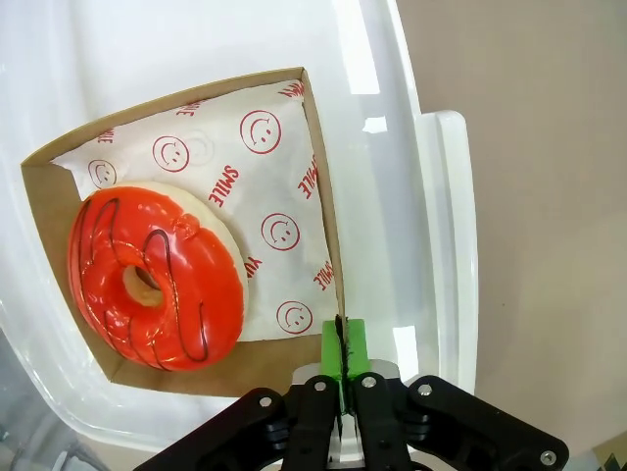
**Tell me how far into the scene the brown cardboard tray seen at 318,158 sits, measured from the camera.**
13.4 cm.

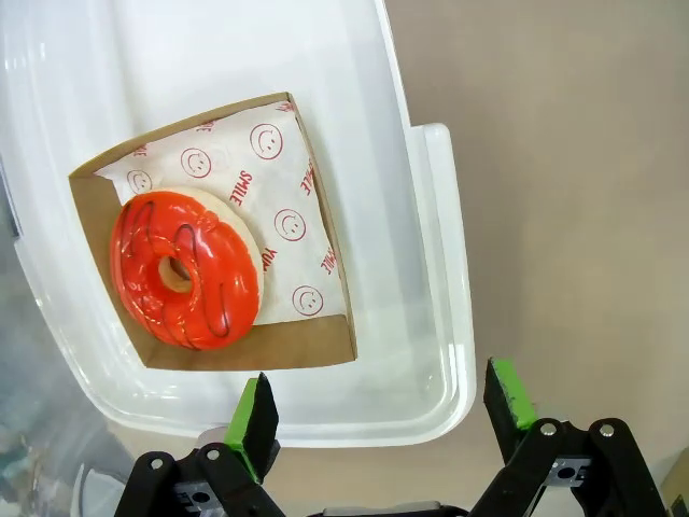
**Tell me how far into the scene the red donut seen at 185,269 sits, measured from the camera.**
18.2 cm.

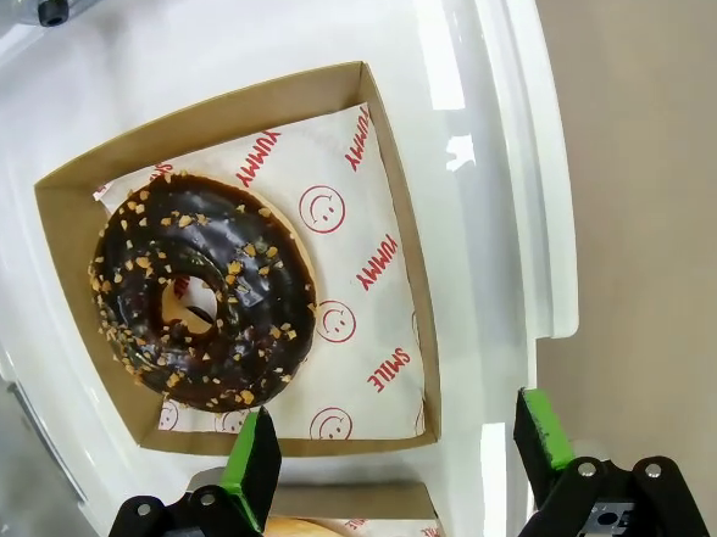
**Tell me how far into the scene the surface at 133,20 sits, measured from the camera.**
14.6 cm.

